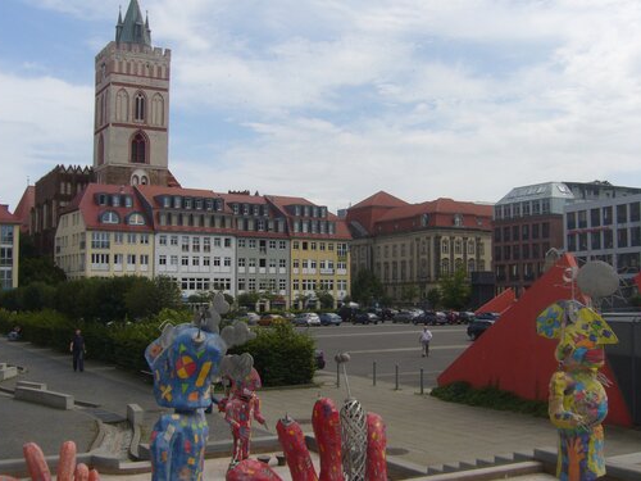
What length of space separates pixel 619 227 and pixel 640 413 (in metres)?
60.1

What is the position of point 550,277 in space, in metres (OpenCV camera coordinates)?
(5.17, 0.84, 17.43)

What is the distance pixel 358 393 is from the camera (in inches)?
860

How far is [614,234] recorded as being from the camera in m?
72.6

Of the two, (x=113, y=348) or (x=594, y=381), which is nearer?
(x=594, y=381)

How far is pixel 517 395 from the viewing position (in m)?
18.6

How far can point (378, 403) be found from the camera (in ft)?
65.1

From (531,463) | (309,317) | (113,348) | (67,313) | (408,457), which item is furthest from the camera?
(309,317)

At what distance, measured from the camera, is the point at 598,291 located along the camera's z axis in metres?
8.11

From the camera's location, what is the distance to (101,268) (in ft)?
247

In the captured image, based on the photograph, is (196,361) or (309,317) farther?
(309,317)

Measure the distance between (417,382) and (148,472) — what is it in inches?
529

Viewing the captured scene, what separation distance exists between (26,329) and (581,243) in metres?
53.2

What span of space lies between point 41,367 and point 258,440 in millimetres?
18941

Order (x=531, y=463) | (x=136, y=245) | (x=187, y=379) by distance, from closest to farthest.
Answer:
1. (x=187, y=379)
2. (x=531, y=463)
3. (x=136, y=245)

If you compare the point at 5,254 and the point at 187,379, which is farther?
the point at 5,254

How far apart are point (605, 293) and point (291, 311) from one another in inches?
2775

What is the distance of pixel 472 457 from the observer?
44.0 feet

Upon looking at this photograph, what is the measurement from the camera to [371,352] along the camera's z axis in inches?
1405

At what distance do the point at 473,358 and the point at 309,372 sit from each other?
5.75 m

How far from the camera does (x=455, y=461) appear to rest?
13.1m

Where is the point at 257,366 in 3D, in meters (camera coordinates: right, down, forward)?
(-1.87, 3.71, 23.18)

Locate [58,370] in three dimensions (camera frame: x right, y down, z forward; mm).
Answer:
(-9479, 4686, 28670)
